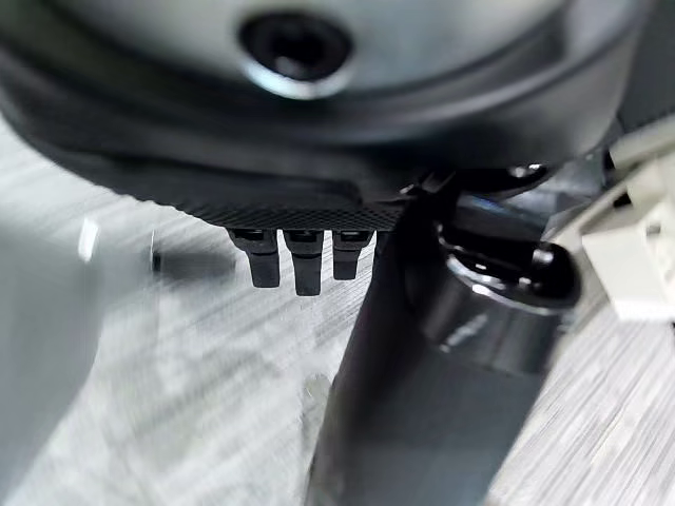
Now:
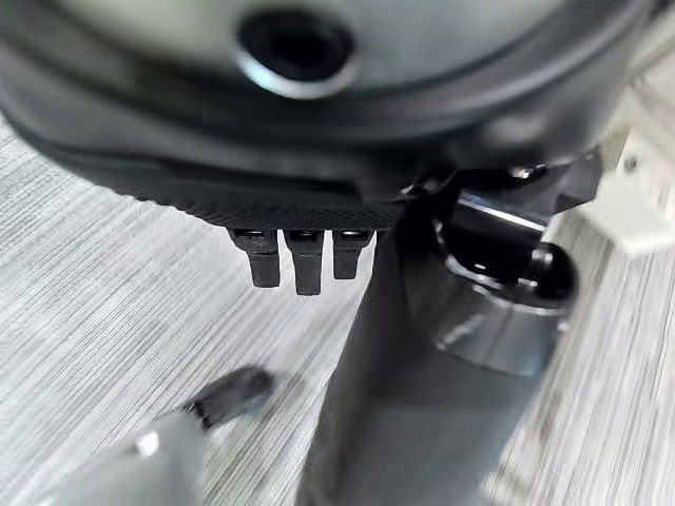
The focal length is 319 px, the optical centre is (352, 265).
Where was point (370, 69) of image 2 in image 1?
moved
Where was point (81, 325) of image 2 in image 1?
hidden
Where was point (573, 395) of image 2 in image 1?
hidden
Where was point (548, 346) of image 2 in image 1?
on the gripper
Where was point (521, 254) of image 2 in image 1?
on the gripper
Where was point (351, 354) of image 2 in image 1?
on the gripper
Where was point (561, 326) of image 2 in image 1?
on the gripper
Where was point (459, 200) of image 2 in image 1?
on the gripper
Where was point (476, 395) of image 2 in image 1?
on the gripper
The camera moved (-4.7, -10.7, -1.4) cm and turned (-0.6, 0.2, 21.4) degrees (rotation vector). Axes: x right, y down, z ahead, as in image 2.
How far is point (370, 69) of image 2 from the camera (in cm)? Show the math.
In image 1: it moved, so can't triangulate
Depth by eye ≈ 4.5 cm
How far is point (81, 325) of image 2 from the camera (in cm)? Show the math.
In image 1: hidden, so can't triangulate
Depth by eye ≈ 51.8 cm
